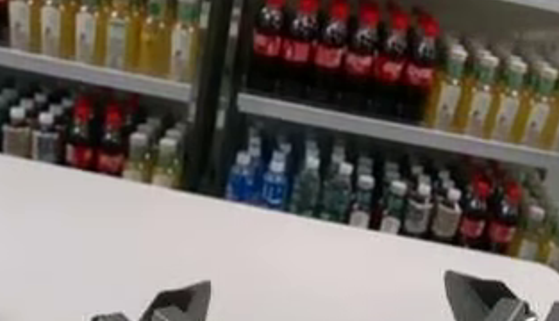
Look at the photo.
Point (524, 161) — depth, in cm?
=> Its depth is about 134.2 cm.
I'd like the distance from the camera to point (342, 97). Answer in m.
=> Point (342, 97) sits about 1.371 m away.
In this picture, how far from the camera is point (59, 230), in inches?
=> 21.6 in, roughly.
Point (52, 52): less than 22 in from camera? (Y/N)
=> N
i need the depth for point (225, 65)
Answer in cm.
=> It's roughly 125.0 cm from the lens.
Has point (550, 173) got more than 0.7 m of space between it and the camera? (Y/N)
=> Y
